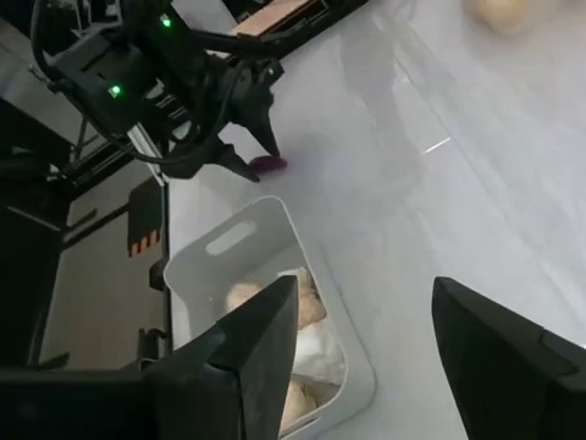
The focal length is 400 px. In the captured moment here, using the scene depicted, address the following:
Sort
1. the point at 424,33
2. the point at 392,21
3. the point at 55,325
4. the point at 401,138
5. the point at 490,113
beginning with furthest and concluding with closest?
the point at 55,325, the point at 392,21, the point at 424,33, the point at 401,138, the point at 490,113

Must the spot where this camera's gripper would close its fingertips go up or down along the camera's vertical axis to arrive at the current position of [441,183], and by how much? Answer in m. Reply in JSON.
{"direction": "up", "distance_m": 0.055}

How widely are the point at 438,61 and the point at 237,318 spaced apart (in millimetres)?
469

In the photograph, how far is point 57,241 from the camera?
8.225 feet

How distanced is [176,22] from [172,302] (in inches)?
12.01

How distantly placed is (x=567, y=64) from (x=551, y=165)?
4.76 inches

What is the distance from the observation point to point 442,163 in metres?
0.39

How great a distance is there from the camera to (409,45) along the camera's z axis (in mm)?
497

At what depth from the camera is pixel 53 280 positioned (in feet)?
7.72

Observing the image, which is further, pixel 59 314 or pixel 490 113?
pixel 59 314

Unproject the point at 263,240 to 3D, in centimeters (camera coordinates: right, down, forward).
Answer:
(-2.9, 2.1, 40.8)

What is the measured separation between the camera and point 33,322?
85.03 inches

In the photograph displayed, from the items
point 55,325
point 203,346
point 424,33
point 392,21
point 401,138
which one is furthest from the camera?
point 55,325

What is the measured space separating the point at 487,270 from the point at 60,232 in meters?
2.73

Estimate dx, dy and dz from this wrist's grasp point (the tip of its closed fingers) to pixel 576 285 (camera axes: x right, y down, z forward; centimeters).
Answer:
(19.2, 3.0, 16.8)

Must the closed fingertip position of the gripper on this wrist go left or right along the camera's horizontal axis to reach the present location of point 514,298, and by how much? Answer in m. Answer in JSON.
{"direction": "right", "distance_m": 0.153}

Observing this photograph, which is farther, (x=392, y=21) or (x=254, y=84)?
(x=392, y=21)

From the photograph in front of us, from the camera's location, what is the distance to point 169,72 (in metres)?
0.40

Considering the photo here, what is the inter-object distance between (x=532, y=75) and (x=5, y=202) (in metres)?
2.69

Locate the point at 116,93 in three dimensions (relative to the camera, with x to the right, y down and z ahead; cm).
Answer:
(-15.2, -11.0, 35.9)

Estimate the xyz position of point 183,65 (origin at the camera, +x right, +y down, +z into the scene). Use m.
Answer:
(-0.105, -0.151, 0.397)

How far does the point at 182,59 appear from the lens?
39.5 centimetres

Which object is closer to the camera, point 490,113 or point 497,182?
point 497,182

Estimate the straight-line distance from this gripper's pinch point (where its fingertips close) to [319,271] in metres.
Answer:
0.22

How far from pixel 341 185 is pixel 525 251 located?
203mm

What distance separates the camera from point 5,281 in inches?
84.30

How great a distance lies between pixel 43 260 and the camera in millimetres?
2367
